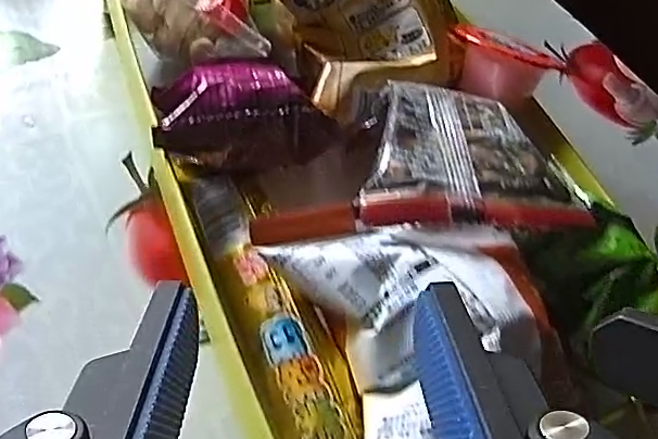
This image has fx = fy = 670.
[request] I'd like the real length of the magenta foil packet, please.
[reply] 0.055 metres
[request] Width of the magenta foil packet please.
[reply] 0.038 metres
